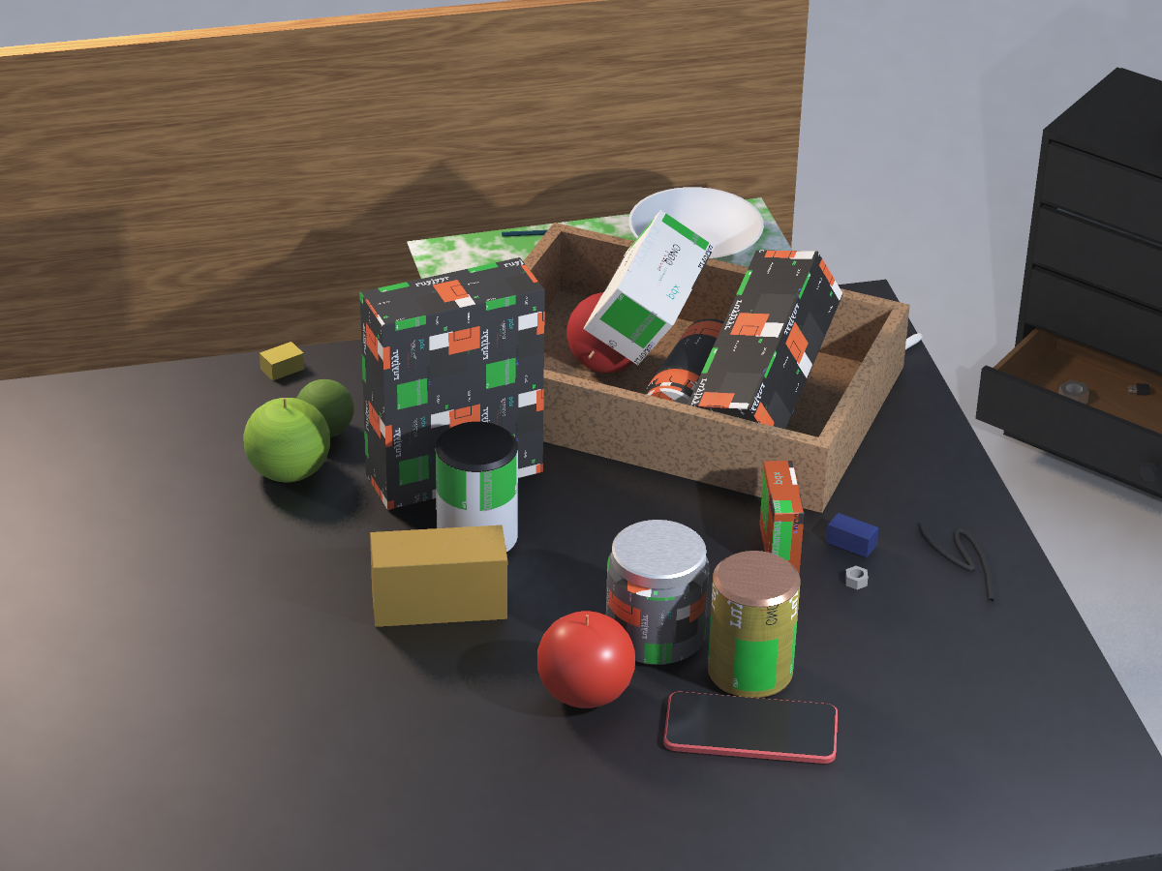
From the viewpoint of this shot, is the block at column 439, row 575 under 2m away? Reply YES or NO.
NO
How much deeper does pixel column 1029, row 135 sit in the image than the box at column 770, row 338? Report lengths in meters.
about 2.37m
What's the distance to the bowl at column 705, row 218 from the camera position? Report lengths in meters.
about 3.04m
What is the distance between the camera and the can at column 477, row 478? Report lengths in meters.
about 2.52m
